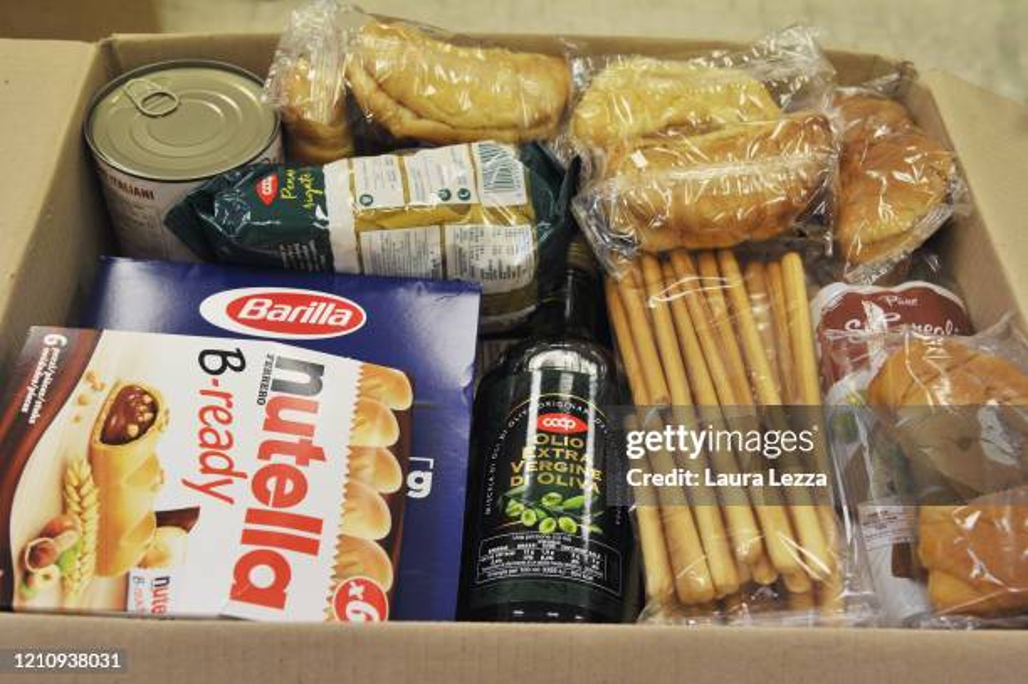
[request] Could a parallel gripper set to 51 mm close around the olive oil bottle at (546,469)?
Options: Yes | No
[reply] No
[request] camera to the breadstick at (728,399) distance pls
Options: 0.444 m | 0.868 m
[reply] 0.868 m
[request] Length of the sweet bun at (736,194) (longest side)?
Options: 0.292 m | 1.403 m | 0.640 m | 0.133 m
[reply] 0.133 m
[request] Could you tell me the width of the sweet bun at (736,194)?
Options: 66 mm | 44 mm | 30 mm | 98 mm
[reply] 66 mm
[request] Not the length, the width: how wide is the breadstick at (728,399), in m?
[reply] 0.015 m
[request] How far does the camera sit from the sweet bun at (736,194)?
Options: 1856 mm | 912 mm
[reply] 912 mm
